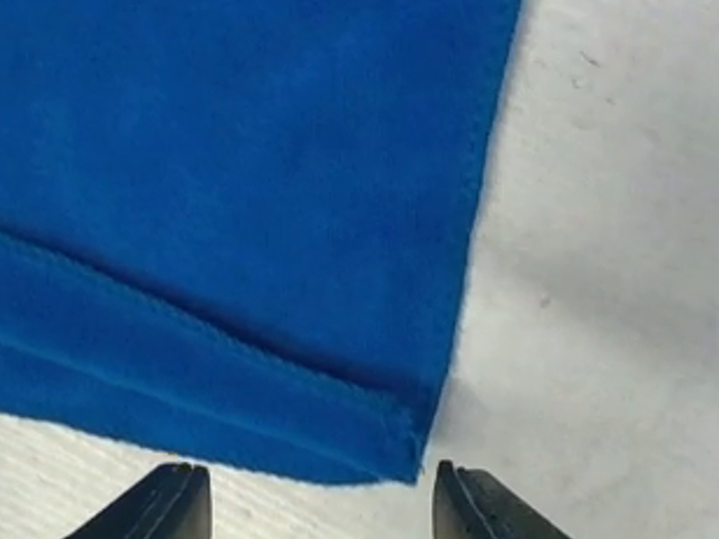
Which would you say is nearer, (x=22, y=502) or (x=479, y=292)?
(x=479, y=292)

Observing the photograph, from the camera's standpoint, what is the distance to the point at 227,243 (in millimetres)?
237

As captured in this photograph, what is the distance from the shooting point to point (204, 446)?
260 mm

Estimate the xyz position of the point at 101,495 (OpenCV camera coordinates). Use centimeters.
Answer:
(-8.0, 7.0, 27.7)

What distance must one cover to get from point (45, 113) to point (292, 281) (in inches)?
3.02

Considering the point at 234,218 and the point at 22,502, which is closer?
the point at 234,218

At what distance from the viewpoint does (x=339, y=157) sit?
22.4 centimetres

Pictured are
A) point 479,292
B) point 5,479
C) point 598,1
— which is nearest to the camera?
point 598,1

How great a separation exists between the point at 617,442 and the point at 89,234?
0.486ft

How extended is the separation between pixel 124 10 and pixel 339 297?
0.087 m

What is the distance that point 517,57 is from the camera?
21.3 centimetres

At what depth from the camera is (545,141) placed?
8.54 inches

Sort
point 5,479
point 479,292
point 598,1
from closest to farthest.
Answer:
point 598,1 < point 479,292 < point 5,479

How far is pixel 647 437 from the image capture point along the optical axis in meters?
0.233

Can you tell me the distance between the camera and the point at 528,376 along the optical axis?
0.770ft

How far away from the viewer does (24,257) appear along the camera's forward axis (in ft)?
0.810

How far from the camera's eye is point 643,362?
22.7cm

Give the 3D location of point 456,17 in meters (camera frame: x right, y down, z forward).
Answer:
(0.021, -0.055, 0.208)

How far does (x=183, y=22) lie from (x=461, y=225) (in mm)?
81

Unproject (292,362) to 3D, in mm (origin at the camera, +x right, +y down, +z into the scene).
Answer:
(-18, 25, 242)

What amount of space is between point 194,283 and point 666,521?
0.455ft

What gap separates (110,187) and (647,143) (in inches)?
5.19
